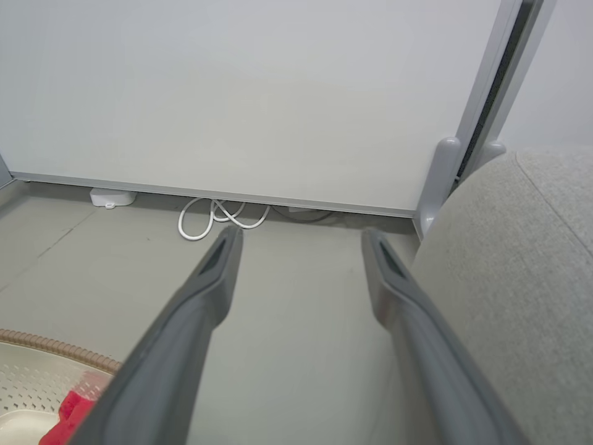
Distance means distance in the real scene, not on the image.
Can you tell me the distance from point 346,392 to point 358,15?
54.5cm

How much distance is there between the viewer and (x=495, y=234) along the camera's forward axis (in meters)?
0.22

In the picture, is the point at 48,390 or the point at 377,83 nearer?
the point at 48,390

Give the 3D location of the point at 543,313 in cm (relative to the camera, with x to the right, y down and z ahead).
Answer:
(13.6, 5.0, 15.8)

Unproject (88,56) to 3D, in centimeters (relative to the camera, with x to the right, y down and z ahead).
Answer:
(-36.2, -28.9, 51.7)

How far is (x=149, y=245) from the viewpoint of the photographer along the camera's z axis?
638 mm

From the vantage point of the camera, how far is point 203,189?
2.175 feet

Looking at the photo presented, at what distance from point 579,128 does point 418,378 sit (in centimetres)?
66.2

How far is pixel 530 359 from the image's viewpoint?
15.4 cm

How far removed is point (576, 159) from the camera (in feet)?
0.76

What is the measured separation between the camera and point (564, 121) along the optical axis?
486 mm

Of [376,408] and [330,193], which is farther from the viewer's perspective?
[330,193]

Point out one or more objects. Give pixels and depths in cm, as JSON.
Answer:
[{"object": "seat", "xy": [560, 278], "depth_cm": 16.1}, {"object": "floor", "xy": [283, 347], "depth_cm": 47.3}]

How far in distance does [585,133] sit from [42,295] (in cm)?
99.6

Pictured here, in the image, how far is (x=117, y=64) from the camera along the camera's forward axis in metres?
0.52

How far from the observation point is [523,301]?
6.84 inches

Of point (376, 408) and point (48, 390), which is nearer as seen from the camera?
point (48, 390)

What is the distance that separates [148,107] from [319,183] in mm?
355
